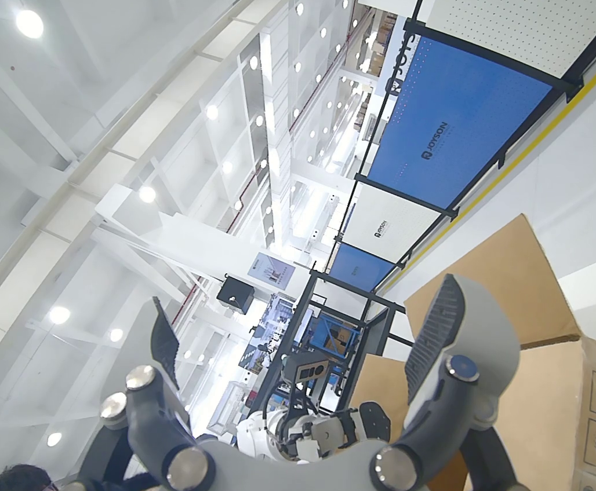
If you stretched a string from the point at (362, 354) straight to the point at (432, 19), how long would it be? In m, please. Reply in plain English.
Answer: I'd say 2.07 meters.
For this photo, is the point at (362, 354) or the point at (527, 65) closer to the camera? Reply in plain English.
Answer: The point at (362, 354) is in front.
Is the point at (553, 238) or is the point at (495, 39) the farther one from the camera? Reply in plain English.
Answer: The point at (495, 39), it's more distant.
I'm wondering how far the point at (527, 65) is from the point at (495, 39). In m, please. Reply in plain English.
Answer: Somewhere around 0.26 meters.
